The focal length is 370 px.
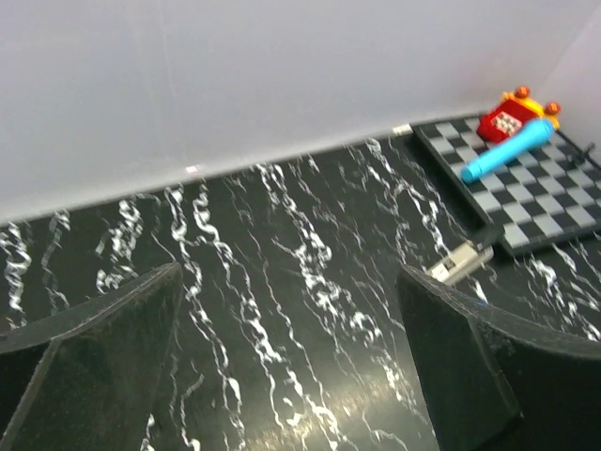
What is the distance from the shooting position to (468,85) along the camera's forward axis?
73.8cm

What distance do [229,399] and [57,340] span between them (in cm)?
39.0

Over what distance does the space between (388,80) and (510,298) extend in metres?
0.410

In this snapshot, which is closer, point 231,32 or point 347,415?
point 347,415

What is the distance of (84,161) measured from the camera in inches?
21.14

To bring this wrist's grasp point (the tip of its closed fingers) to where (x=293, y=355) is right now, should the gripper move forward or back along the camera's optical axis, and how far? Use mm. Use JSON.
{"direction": "forward", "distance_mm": 311}

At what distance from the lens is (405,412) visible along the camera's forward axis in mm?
431

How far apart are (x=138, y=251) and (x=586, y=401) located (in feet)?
1.782

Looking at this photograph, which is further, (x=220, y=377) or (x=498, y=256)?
(x=498, y=256)

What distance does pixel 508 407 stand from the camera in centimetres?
7.9

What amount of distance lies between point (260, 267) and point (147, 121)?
0.266m

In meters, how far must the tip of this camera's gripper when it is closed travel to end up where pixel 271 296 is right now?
0.366

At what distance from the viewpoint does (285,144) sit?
668mm

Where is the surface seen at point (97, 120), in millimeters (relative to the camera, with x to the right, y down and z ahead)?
(-268, -147, 498)

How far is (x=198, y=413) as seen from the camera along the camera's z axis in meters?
0.413

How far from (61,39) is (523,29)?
75.0 cm

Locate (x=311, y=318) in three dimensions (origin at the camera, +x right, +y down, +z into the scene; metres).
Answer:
(0.024, 0.121, 0.491)

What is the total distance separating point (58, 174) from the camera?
1.763 feet

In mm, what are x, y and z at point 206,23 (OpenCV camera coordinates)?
(-109, -256, 454)

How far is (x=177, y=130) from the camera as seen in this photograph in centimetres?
56.0

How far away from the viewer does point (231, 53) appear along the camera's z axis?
498 mm

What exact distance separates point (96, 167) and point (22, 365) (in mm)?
559

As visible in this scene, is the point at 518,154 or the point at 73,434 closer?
the point at 73,434

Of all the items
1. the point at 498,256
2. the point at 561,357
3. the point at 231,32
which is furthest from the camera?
the point at 498,256

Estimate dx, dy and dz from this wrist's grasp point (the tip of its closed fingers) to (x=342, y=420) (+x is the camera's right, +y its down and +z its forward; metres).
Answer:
(0.058, 0.203, 0.272)

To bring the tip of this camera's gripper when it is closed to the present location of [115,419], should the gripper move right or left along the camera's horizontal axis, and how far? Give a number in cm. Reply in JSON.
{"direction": "left", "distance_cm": 4.2}

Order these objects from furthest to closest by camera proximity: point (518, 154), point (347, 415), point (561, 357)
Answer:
1. point (518, 154)
2. point (347, 415)
3. point (561, 357)
